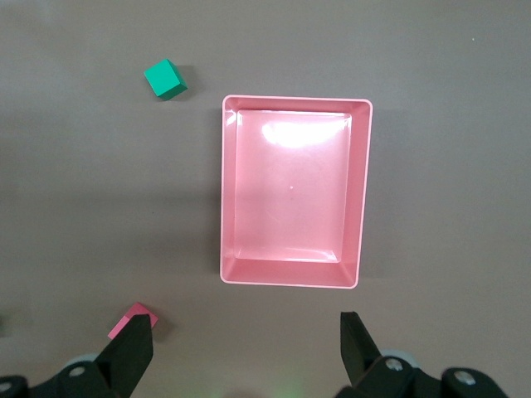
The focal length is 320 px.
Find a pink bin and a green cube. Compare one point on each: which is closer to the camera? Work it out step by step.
Pink bin: at (295, 152), depth ~ 62.1 cm
Green cube: at (167, 82), depth ~ 55.6 cm
Compare the depths: 55.6 < 62.1
Closer to the camera: green cube
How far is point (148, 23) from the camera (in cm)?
59.1
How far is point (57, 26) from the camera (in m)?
0.598
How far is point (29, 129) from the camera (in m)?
0.633
